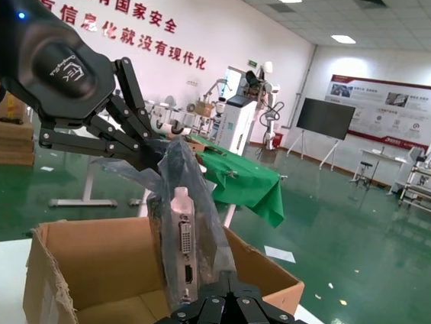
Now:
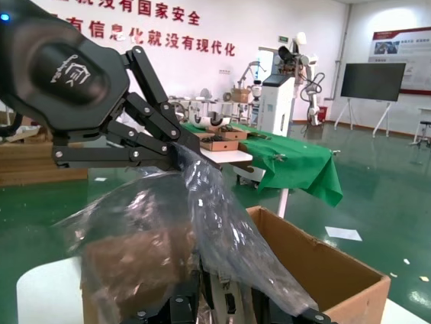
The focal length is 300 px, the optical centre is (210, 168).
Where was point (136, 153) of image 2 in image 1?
[111, 146]
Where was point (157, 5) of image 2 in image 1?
[136, 5]
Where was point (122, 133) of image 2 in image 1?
[102, 127]
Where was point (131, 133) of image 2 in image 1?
[110, 128]
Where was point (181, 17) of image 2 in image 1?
[158, 22]
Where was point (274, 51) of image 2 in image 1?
[242, 73]
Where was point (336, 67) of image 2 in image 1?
[296, 99]
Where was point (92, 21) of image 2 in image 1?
[65, 5]
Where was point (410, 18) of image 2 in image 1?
[364, 69]
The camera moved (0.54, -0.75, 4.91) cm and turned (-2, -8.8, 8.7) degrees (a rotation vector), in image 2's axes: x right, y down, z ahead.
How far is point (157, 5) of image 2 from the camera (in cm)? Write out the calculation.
Same point in image 1: (136, 5)
Lens distortion: small
With the camera's turn undone = (136, 5) rotated by (2, 8.8, -8.7) degrees = (158, 6)
Shift in x = 158 - 157 = 1 px, too small to triangulate
Estimated depth: about 556.2 cm
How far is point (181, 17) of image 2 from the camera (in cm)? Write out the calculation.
Same point in image 1: (158, 22)
Lens distortion: small
With the camera's turn undone = (158, 22) rotated by (2, 8.8, -8.7) degrees = (182, 18)
Shift in x = 182 - 181 = 1 px, too small to triangulate
Estimated depth: about 580.1 cm
